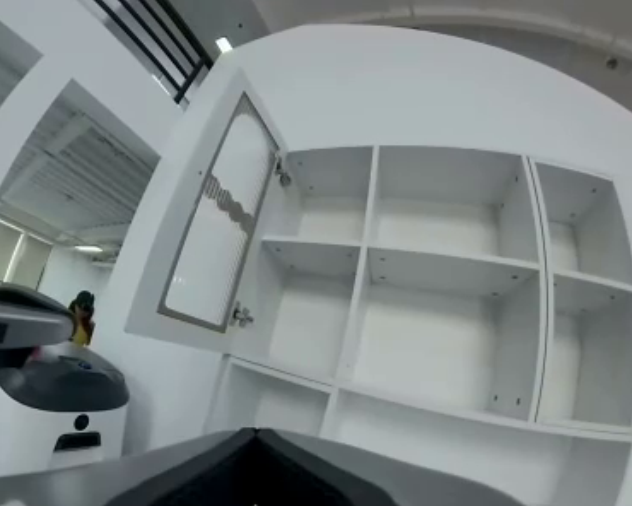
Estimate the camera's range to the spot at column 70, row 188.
Its depth is about 225.6 cm.

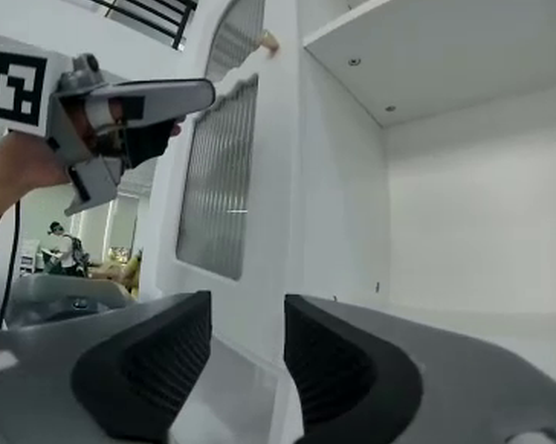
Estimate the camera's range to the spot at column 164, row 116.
Its depth is about 16.0 cm.

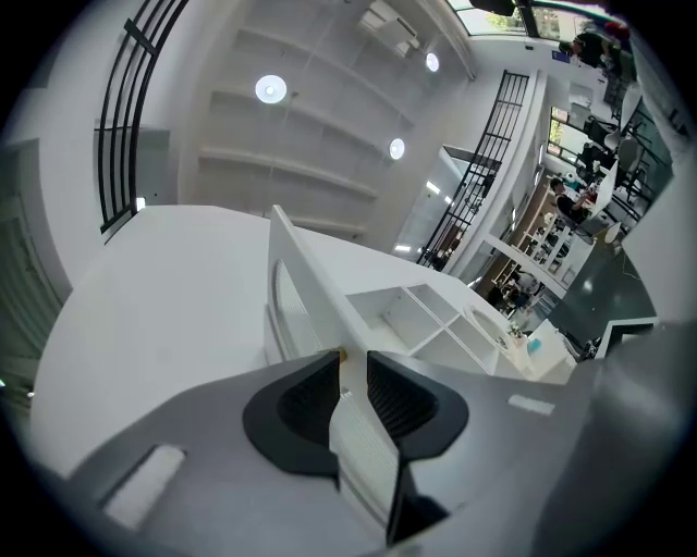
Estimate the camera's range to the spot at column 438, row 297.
Its depth is about 95.9 cm.

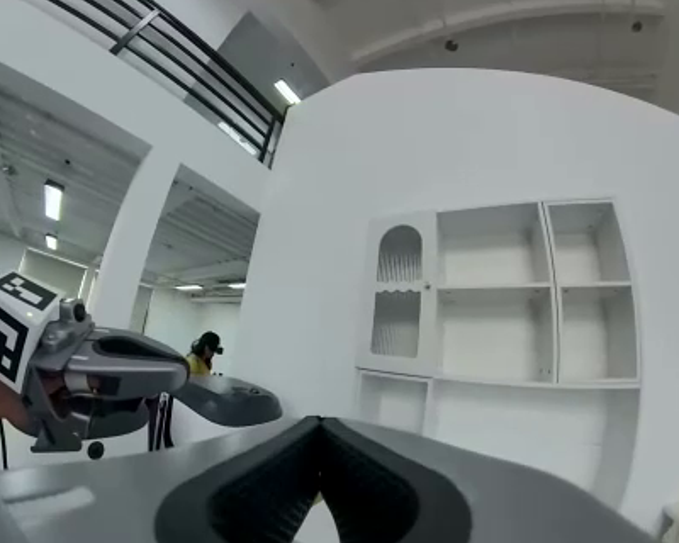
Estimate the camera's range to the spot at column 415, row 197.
Its depth is about 131.2 cm.

